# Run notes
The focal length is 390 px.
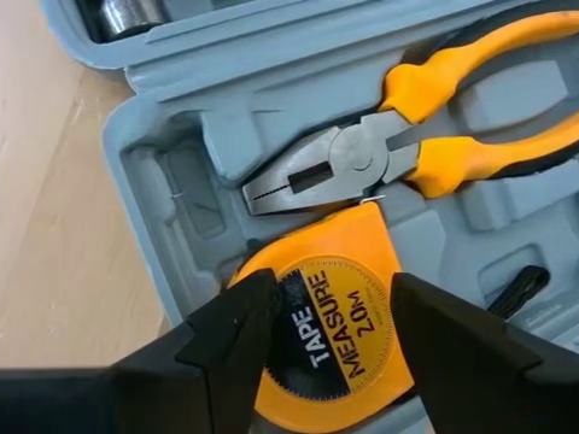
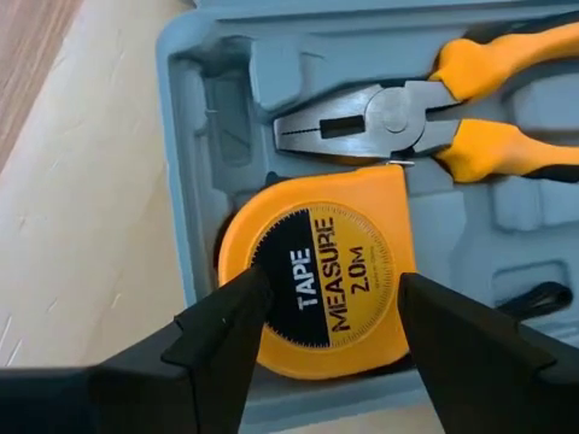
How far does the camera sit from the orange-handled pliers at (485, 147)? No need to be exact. Around 12 centimeters
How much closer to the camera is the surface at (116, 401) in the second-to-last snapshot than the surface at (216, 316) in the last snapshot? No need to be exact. 4 centimeters
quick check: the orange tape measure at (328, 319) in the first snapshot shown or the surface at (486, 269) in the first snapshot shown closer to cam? The orange tape measure at (328, 319) in the first snapshot shown
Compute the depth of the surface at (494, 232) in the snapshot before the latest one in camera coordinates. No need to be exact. Around 14 centimeters
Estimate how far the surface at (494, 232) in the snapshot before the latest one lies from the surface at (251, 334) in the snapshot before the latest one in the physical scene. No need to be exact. Around 10 centimeters
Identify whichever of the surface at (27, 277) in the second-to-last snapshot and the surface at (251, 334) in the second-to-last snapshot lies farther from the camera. The surface at (27, 277) in the second-to-last snapshot
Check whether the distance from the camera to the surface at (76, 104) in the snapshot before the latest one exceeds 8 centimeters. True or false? True
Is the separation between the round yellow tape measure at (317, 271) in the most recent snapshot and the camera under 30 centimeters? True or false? True
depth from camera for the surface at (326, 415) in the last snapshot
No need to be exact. Around 11 centimeters
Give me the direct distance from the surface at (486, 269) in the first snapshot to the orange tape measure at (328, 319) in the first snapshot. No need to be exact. Around 7 centimeters
